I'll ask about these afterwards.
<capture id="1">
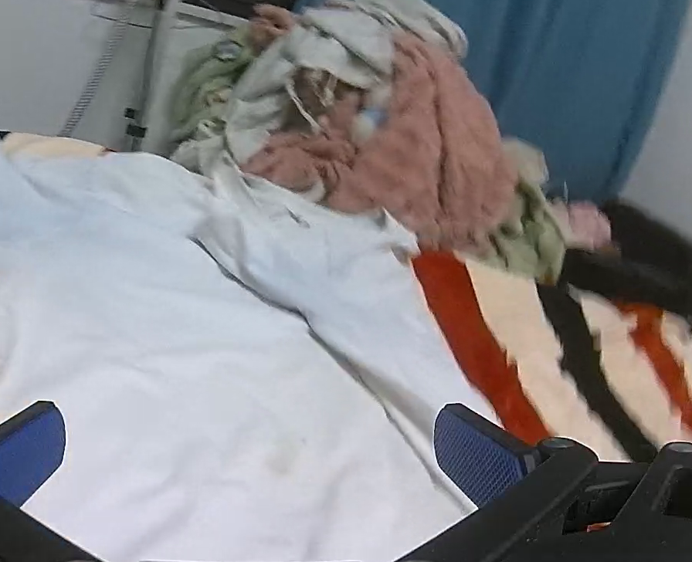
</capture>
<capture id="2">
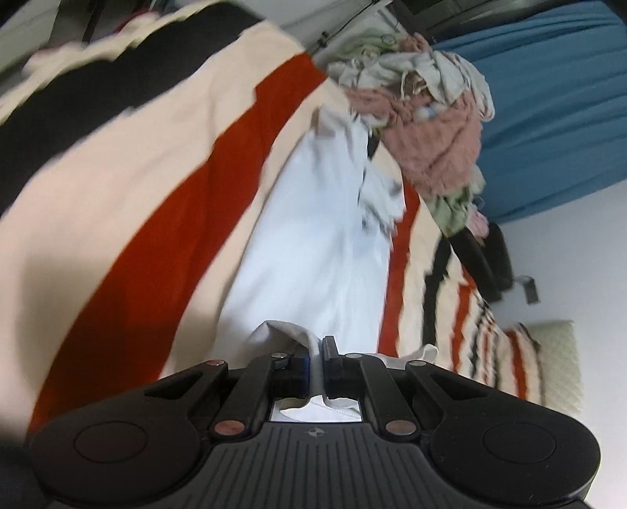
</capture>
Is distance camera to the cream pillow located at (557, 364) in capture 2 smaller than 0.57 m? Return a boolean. false
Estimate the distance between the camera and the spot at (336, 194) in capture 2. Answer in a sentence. The camera depth at the spot at (336, 194) in capture 2 is 0.44 m.
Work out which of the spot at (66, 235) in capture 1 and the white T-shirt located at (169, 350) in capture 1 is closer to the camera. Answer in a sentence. Of the spot at (66, 235) in capture 1 and the white T-shirt located at (169, 350) in capture 1, the camera is closer to the white T-shirt located at (169, 350) in capture 1.
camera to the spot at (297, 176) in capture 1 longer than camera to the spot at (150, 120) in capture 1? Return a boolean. false
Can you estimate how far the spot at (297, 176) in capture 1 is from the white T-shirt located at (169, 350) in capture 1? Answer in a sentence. The 3D distance between the white T-shirt located at (169, 350) in capture 1 and the spot at (297, 176) in capture 1 comes to 0.94 m.
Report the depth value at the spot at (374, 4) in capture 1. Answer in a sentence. The spot at (374, 4) in capture 1 has a depth from the camera of 1.39 m.
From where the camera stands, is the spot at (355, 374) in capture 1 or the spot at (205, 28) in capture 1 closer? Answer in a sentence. Of the spot at (355, 374) in capture 1 and the spot at (205, 28) in capture 1, nearest the camera position is the spot at (355, 374) in capture 1.
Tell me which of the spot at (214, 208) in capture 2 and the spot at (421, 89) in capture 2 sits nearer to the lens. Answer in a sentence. When the spot at (214, 208) in capture 2 and the spot at (421, 89) in capture 2 are compared by distance to the camera, the closer is the spot at (214, 208) in capture 2.
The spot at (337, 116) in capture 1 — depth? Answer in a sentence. Looking through the camera, the spot at (337, 116) in capture 1 is about 1.29 m away.
